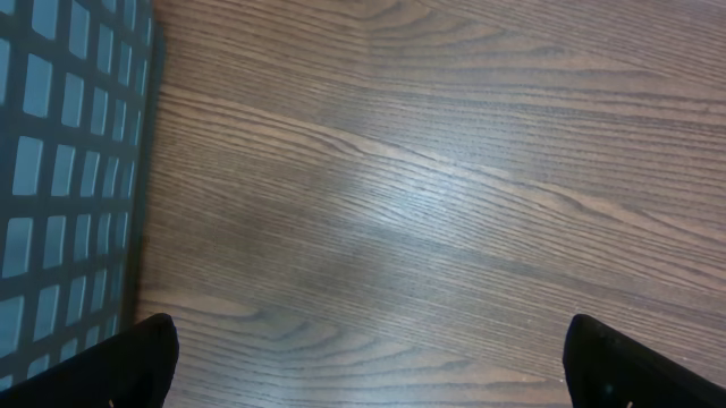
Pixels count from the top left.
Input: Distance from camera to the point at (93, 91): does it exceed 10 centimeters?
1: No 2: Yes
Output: 2
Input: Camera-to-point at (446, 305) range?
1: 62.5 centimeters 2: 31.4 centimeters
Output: 2
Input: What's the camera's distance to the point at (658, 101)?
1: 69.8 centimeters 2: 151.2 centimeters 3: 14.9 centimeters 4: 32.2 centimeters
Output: 4
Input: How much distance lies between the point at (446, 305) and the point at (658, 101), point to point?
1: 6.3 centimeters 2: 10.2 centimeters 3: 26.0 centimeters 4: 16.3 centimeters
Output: 3
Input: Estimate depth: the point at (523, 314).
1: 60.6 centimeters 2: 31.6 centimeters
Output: 2
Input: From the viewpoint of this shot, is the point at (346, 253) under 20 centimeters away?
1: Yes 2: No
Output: 2
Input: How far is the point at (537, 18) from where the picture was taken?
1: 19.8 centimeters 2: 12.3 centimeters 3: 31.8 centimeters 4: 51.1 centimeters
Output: 3
